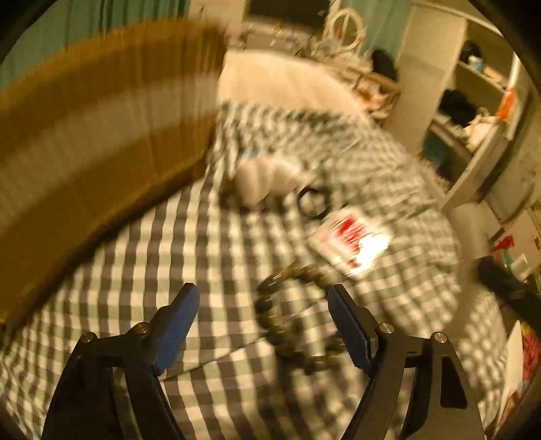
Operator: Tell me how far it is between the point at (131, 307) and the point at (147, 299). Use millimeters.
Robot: approx 14 mm
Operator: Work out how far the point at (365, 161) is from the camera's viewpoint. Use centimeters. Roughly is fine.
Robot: Roughly 22 cm from the viewpoint.
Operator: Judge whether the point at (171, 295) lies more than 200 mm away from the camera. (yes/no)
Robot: no
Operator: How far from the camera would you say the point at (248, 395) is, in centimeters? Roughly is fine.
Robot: 9 cm from the camera.
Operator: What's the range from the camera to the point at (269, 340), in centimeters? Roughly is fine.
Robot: Maybe 12 cm.
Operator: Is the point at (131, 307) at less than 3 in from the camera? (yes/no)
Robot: no
